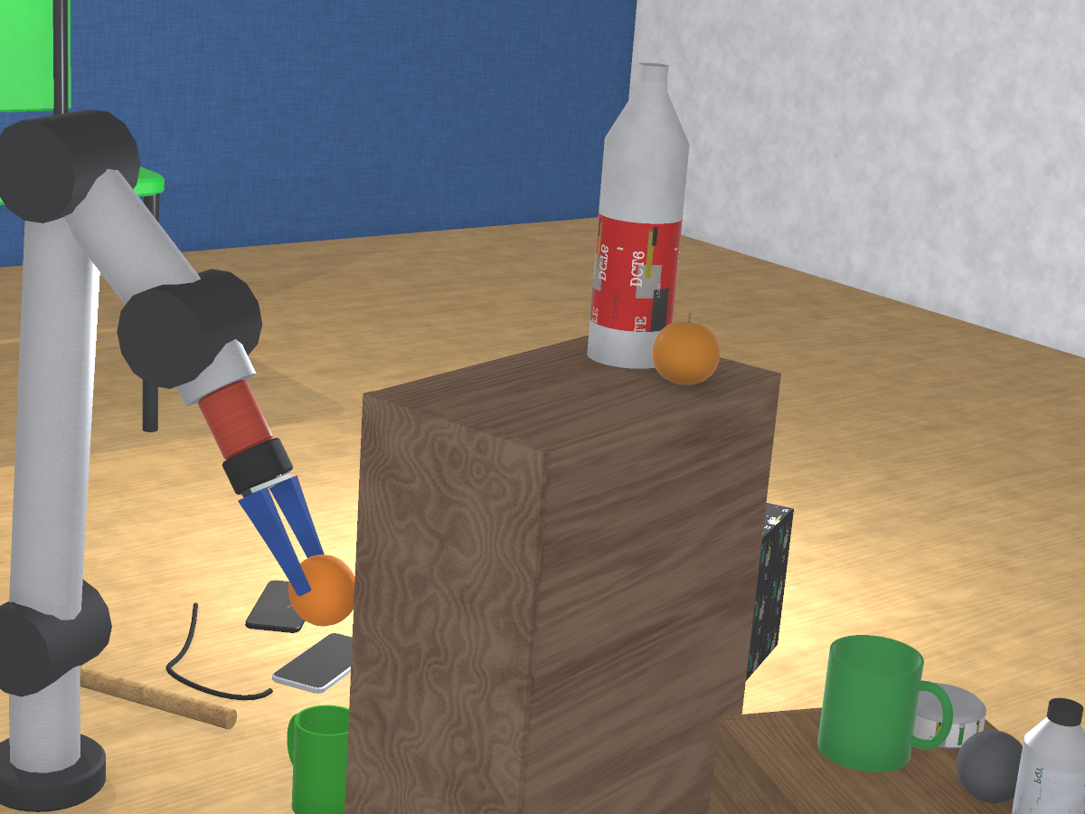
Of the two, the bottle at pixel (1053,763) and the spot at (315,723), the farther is the spot at (315,723).
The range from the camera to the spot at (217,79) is 4.53m.
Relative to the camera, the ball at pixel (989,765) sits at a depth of 1.65m.
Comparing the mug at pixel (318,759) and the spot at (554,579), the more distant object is the mug at pixel (318,759).
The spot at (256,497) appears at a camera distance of 1.77m.
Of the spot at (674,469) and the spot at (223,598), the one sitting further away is the spot at (223,598).
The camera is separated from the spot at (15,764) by 2.00m.
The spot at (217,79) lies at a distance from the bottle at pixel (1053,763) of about 3.40m.
